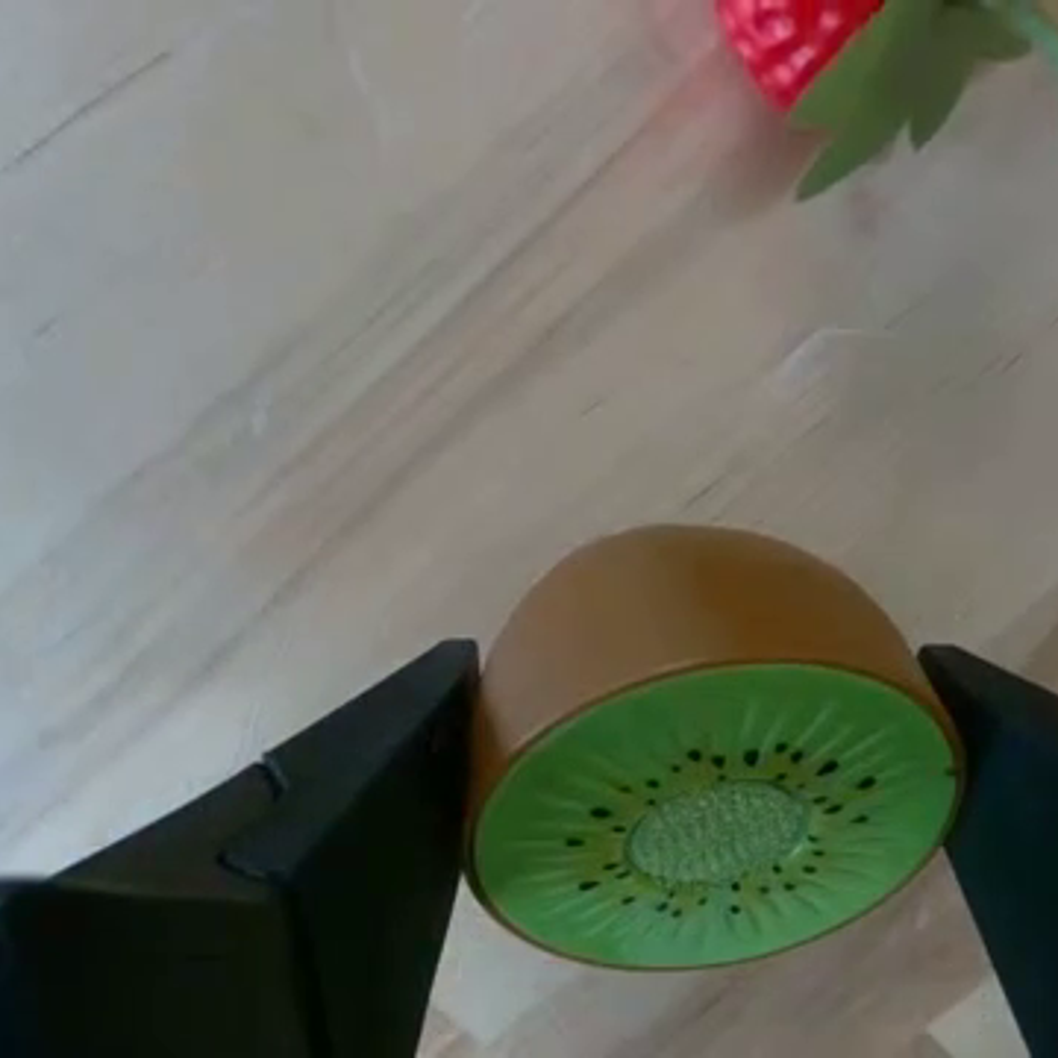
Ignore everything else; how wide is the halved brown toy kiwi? roughly 45 mm
